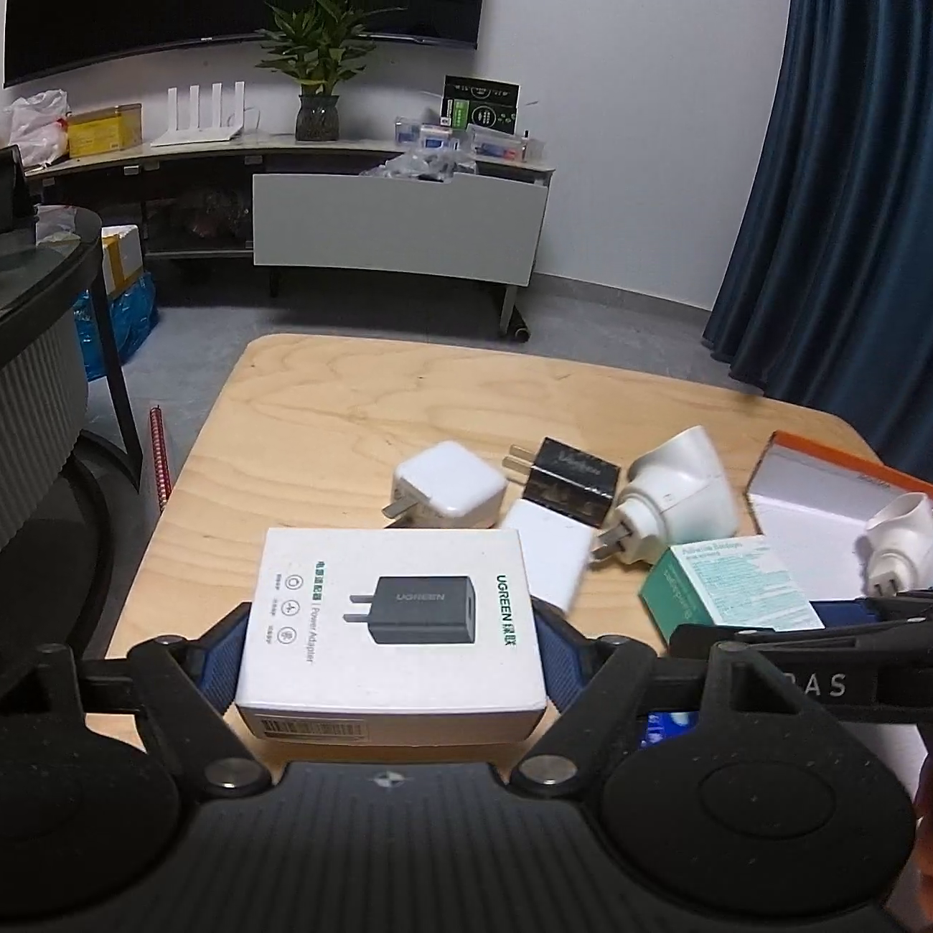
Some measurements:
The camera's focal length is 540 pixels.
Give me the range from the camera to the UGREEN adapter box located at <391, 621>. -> About 130 millimetres from the camera.
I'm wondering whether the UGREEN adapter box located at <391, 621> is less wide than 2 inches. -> nope
